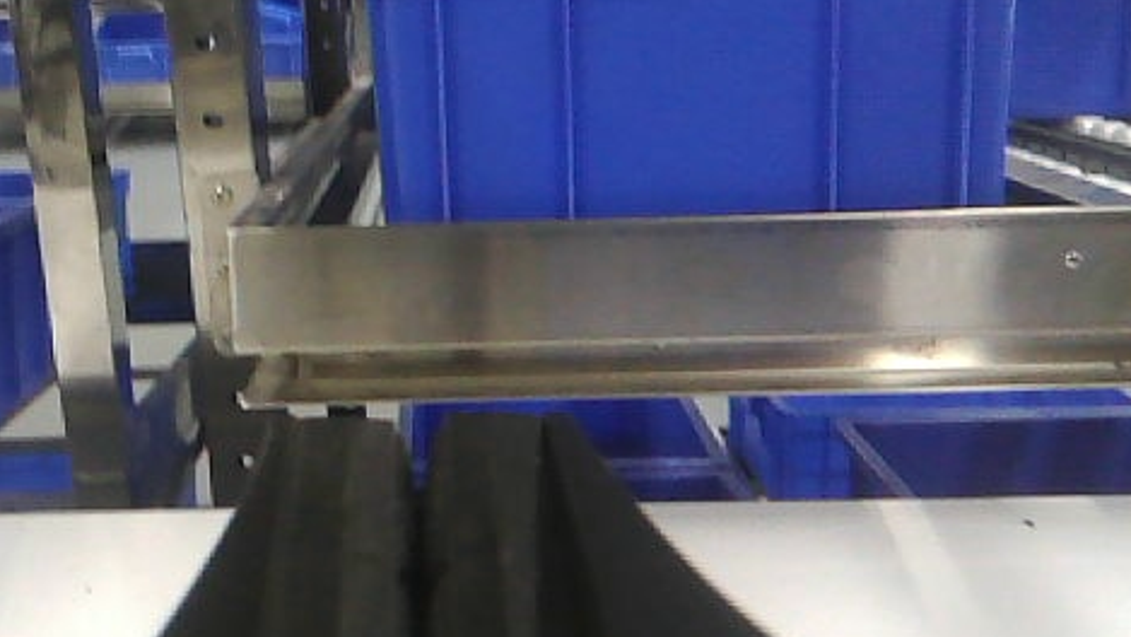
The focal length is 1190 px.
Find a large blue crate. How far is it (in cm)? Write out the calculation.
Pixel: (809, 66)
Edges: (378, 89), (1009, 58)
Size in pixels = √((1009 − 378)² + (89 − 58)²) = 632 px
True size ≈ 32.8 cm
Distance from the camera = focal length × true size ÷ size in pixels = 1190 × 32.8 ÷ 632 = 61.8 cm
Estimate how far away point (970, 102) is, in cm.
62.5
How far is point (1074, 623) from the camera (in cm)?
59.7
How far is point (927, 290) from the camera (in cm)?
64.0
